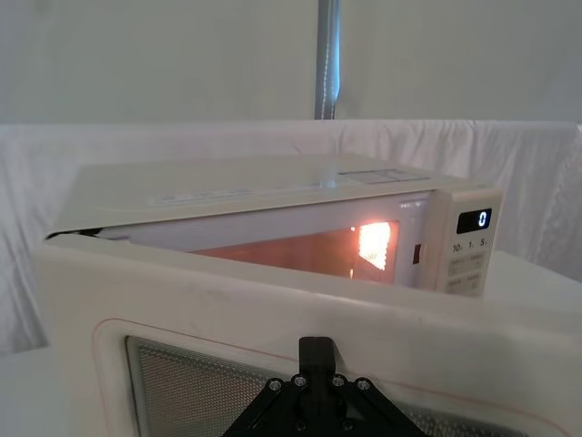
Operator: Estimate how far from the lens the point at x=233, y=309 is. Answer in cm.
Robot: 17.9
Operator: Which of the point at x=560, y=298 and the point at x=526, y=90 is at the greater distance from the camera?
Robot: point at x=526, y=90
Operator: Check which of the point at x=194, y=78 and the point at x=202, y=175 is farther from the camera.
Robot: point at x=194, y=78
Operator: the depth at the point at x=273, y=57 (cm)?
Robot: 82.4
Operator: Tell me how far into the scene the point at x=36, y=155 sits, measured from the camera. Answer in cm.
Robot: 50.6
